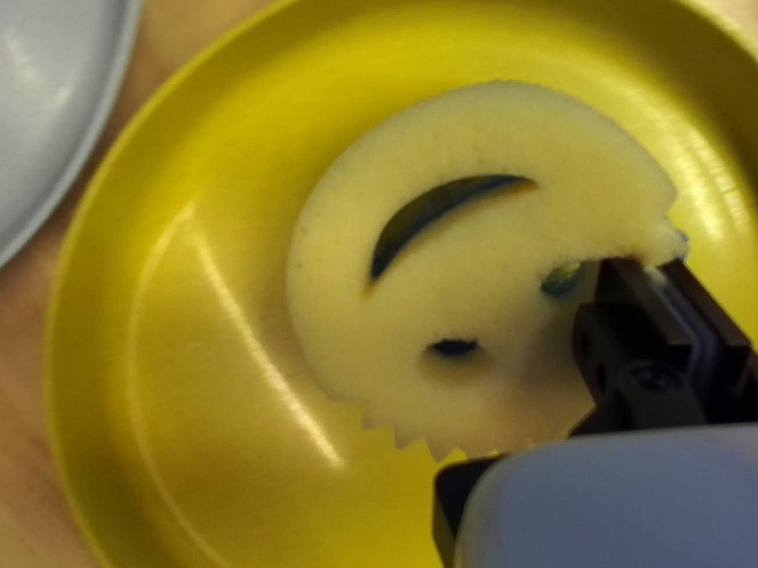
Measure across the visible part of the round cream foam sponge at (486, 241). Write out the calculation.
Physical size ~ 9.7 cm
Edges: (373, 426), (575, 99)
Size in pixels = sqrt((575 - 373)**2 + (426 - 99)**2) = 384 px
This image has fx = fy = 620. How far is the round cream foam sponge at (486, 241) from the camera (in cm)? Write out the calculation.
Depth = focal length * physical size / size in pixels = 620 * 9.7 / 384 = 15.7 cm
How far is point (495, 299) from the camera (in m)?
0.153
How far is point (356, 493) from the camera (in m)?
0.220
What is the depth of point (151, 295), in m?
0.193
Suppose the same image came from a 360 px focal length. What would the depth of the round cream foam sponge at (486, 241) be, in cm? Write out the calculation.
Depth = focal length * physical size / size in pixels = 360 * 9.7 / 384 = 9.1 cm
